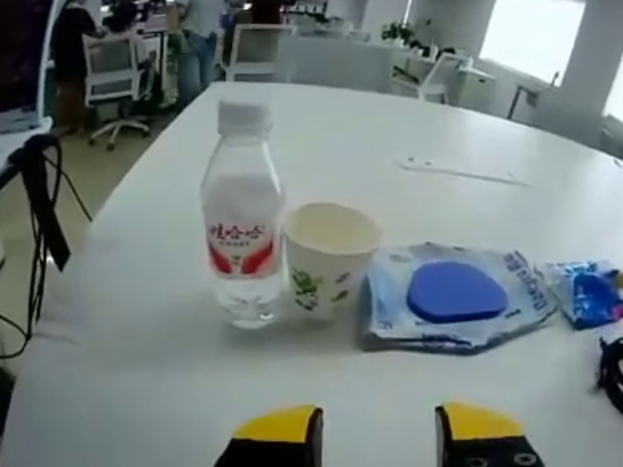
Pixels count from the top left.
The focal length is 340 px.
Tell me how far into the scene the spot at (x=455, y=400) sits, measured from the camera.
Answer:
21.9 cm
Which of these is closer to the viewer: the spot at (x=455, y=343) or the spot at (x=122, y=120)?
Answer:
the spot at (x=455, y=343)
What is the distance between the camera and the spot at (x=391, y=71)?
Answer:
113.5 cm
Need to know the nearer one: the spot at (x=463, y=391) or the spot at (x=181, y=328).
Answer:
the spot at (x=463, y=391)
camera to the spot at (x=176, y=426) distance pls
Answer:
19.4 cm
